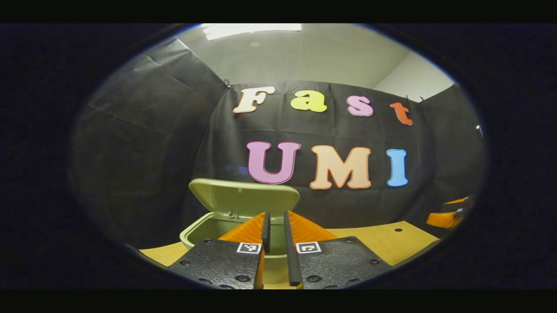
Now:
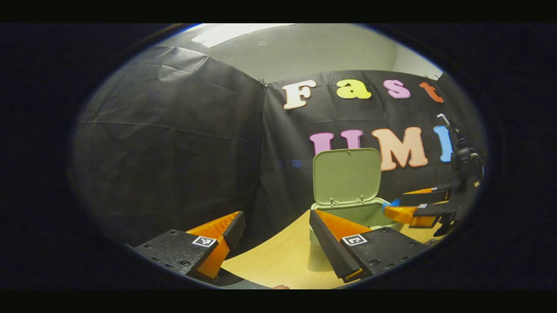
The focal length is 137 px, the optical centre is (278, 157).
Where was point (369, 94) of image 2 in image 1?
[324, 107]
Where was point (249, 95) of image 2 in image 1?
[204, 94]
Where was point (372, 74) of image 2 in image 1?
[340, 89]
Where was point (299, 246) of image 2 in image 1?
hidden
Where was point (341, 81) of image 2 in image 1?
[301, 91]
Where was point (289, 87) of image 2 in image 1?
[248, 91]
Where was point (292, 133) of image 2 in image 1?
[232, 138]
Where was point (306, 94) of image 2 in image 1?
[259, 100]
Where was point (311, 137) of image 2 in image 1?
[248, 145]
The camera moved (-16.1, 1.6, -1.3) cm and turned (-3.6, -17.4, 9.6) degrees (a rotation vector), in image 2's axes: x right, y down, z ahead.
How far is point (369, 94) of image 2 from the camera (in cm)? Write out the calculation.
Same point in image 1: (324, 107)
Lens distortion: too large to triangulate
Estimated depth ≈ 68.8 cm
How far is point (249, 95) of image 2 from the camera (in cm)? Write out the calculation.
Same point in image 1: (204, 94)
Lens distortion: too large to triangulate
Estimated depth ≈ 95.9 cm
